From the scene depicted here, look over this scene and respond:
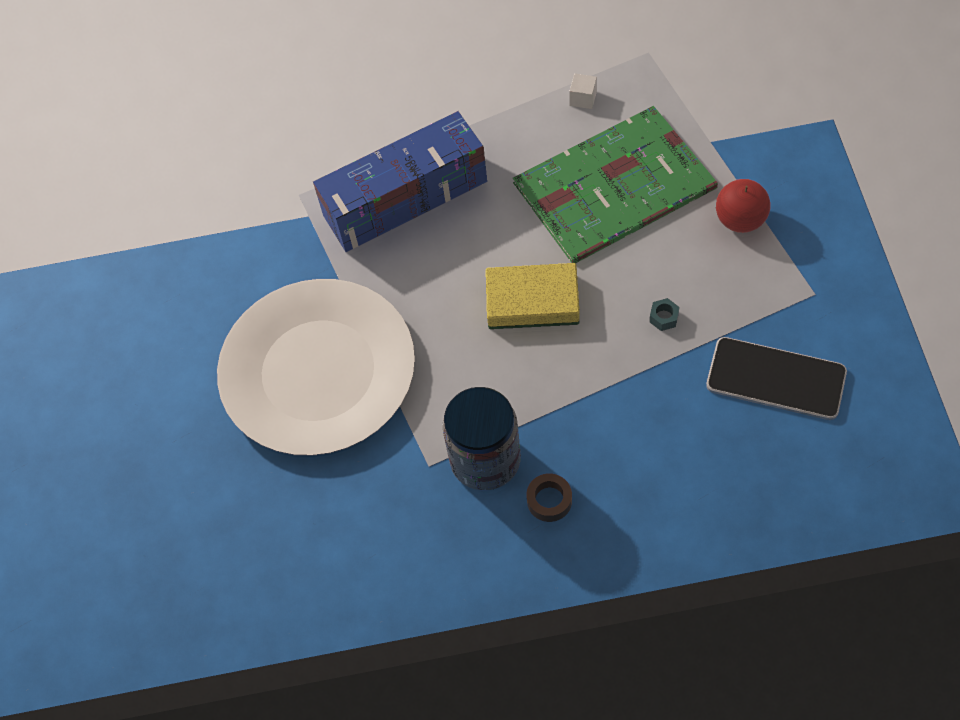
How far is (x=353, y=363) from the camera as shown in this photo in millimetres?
1576

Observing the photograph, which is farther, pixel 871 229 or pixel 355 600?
pixel 871 229

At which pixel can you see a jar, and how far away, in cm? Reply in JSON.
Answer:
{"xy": [482, 438], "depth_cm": 139.9}

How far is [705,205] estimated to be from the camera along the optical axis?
1.652m

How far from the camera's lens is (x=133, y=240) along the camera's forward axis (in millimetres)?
2821

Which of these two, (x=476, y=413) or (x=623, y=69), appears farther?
(x=623, y=69)

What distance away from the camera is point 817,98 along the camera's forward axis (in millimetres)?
2875

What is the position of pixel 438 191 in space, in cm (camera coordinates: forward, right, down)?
(165.2, -5.2, -21.1)

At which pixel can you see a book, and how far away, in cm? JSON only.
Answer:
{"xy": [614, 184], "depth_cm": 166.3}

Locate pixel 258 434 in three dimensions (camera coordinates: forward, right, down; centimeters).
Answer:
(152.5, -25.6, 8.6)

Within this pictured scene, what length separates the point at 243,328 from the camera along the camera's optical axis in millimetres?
1594

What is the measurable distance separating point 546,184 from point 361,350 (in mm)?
321

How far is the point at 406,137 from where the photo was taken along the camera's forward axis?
1639 mm

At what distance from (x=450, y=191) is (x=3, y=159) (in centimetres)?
166.0

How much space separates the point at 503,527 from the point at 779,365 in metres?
0.374

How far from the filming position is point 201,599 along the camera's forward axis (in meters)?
1.455

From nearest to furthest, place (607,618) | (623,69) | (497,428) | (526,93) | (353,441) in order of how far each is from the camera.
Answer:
(607,618) < (497,428) < (353,441) < (623,69) < (526,93)

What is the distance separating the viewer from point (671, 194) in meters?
1.650

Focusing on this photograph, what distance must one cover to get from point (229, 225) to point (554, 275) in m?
1.398
